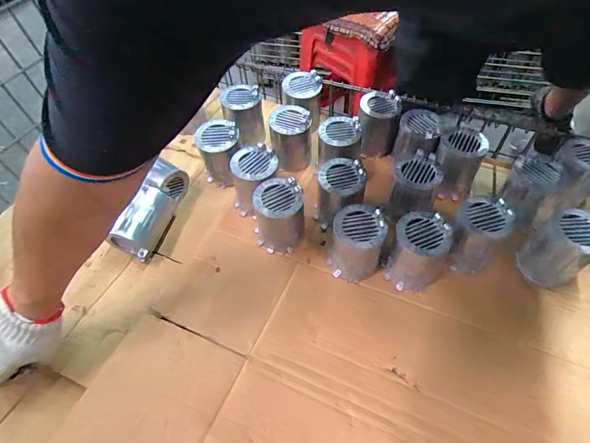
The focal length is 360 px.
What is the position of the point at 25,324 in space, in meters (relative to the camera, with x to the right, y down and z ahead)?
(-0.342, 0.131, 0.472)

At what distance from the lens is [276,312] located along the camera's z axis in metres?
0.615

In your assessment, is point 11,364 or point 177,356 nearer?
point 11,364

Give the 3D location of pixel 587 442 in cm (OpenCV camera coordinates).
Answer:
(39.4, 29.7, 46.3)

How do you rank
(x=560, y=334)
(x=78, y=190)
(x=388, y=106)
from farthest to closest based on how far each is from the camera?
1. (x=388, y=106)
2. (x=560, y=334)
3. (x=78, y=190)

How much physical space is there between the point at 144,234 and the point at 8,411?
1.059 ft

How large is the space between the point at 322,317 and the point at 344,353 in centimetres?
7.0

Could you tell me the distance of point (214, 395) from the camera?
0.537m

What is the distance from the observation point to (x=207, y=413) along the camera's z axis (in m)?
0.524

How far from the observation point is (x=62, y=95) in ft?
0.961

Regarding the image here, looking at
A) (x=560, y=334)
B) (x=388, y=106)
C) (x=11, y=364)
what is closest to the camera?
(x=11, y=364)

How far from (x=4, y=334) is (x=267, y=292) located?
36.1cm

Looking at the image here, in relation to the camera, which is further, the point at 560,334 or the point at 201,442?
the point at 560,334

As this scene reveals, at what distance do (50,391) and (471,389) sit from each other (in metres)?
0.651

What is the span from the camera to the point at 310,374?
540mm

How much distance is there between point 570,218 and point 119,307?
0.759m

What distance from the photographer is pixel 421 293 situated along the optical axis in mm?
614

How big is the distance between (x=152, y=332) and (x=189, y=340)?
0.217 feet

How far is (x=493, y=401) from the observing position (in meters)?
0.513

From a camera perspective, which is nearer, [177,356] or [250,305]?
[177,356]

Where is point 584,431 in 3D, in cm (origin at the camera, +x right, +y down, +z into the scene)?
(39.7, 28.7, 47.1)

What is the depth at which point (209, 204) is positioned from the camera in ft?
2.535

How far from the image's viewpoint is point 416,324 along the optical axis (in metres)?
0.582
